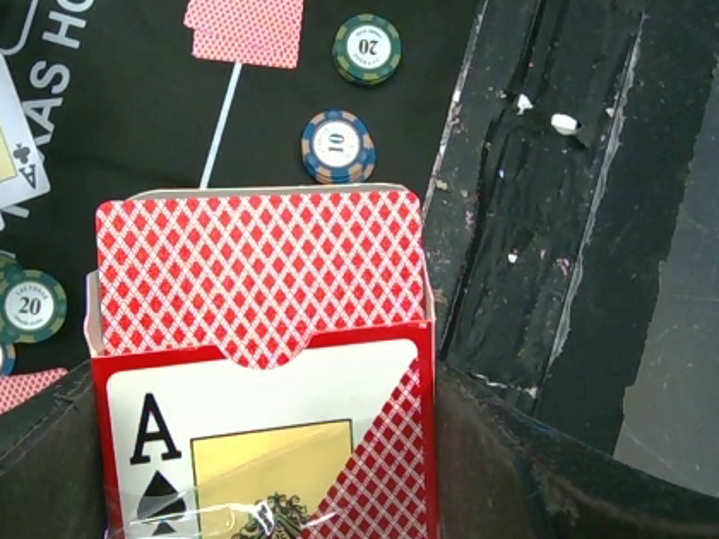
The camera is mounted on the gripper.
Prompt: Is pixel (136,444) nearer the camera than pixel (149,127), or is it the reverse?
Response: Pixel (136,444)

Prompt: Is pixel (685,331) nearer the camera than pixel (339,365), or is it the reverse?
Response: Pixel (339,365)

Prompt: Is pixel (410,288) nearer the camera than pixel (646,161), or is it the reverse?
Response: Pixel (410,288)

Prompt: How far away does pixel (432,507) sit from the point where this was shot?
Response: 0.134 m

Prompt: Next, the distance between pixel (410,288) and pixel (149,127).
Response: 0.300 m

